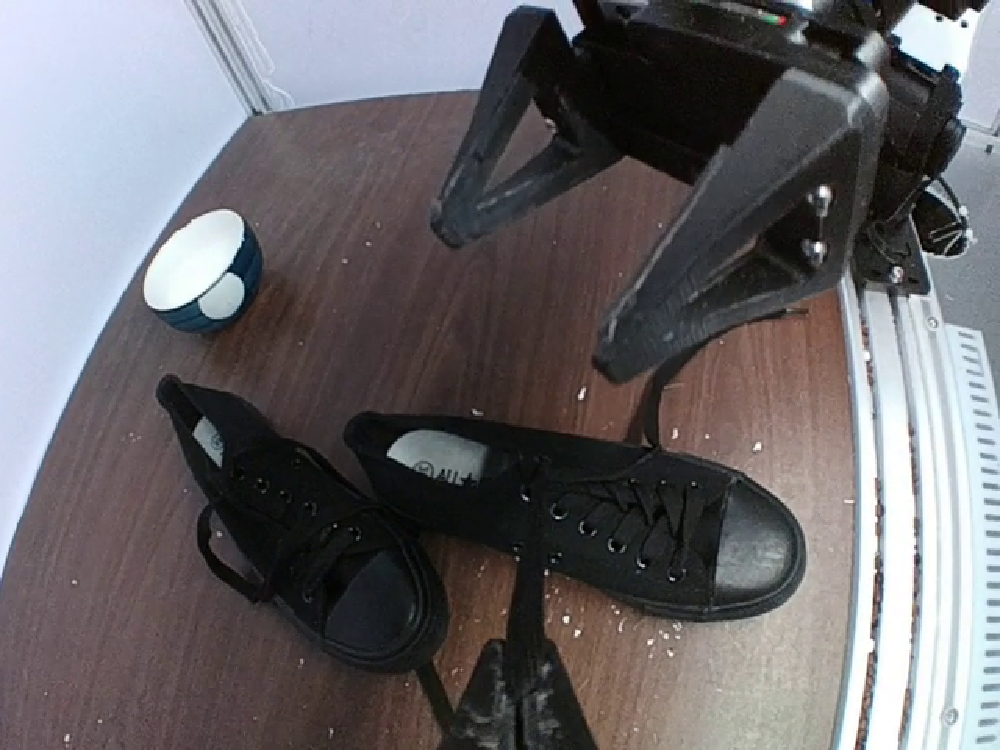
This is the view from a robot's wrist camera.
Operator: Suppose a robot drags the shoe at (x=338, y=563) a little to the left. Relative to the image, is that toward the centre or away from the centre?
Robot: away from the centre
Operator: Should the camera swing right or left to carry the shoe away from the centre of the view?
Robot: right
